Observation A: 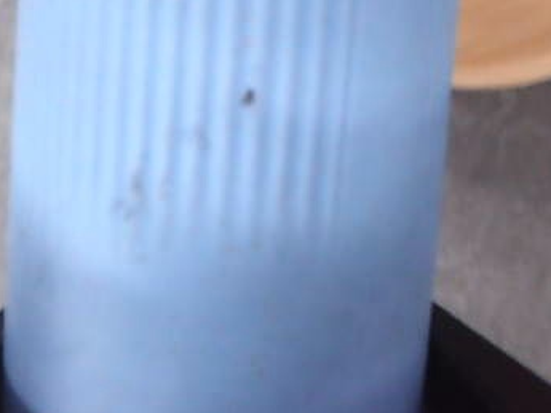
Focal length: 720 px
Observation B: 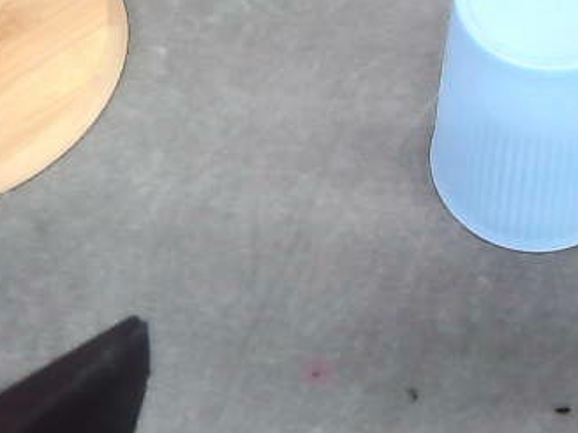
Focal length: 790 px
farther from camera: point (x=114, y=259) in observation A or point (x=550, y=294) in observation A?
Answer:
point (x=550, y=294) in observation A
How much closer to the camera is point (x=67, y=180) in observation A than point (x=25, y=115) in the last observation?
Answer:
0.280 meters
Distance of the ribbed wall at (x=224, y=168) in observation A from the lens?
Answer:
0.080 meters
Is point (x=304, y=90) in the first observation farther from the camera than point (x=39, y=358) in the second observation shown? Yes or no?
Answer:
no
